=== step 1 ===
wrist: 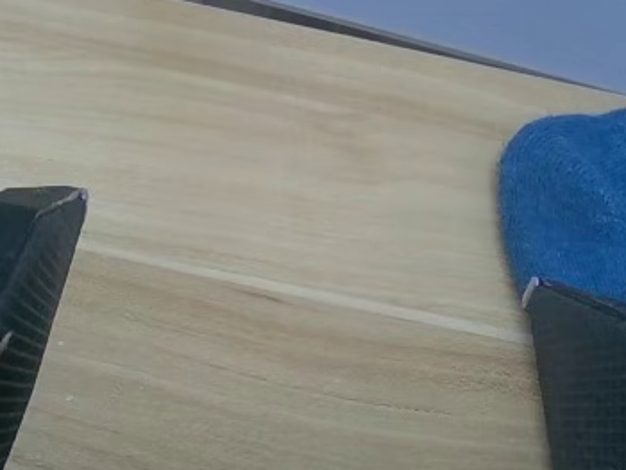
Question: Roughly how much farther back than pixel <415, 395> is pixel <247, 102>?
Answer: 6.0 centimetres

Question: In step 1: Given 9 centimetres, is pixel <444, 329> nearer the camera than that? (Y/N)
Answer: N

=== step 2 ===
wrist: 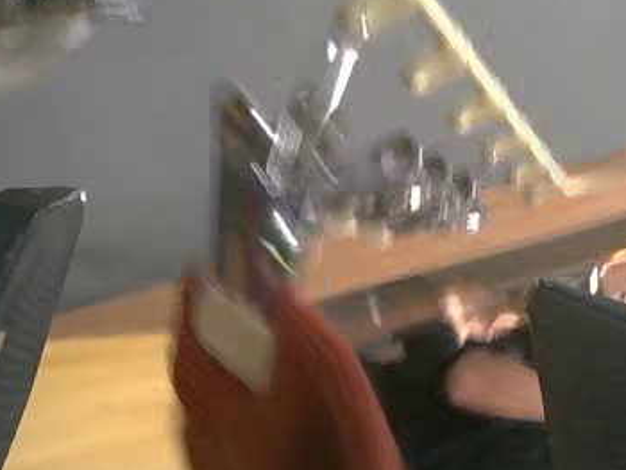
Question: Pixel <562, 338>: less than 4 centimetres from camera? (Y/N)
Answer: N

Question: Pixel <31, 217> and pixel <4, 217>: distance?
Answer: 0.3 centimetres

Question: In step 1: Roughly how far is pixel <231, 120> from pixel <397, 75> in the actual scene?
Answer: 7.0 centimetres

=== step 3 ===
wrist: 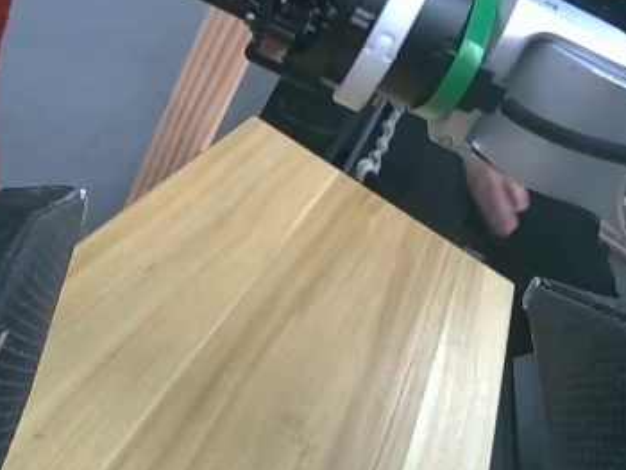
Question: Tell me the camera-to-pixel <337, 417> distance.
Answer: 42.7 centimetres

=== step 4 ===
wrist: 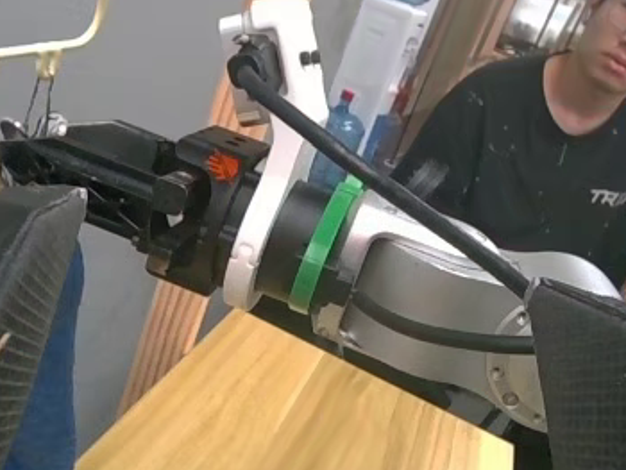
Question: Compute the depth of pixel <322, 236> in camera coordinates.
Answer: 24.6 centimetres

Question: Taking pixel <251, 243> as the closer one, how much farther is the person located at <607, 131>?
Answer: 81.1 centimetres

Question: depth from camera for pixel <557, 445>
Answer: 9.4 centimetres

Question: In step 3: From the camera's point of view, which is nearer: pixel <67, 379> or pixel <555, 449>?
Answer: Pixel <555, 449>

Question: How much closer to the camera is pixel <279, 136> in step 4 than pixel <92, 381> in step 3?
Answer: 11.3 centimetres

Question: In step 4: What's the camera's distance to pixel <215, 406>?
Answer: 54.8 centimetres

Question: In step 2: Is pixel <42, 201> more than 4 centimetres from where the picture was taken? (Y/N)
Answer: Y

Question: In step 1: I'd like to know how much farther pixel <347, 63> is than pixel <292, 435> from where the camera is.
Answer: 9.0 centimetres

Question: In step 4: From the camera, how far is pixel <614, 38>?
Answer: 93.7 centimetres

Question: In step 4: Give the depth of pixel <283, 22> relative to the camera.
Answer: 23.1 centimetres

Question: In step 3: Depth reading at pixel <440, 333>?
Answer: 54.2 centimetres

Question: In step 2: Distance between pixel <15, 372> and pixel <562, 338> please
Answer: 7.0 centimetres

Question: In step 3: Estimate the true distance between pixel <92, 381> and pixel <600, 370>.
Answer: 30.9 centimetres

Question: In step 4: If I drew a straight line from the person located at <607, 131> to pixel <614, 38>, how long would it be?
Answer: 16.2 centimetres

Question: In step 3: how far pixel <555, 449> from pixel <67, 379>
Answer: 29.7 centimetres

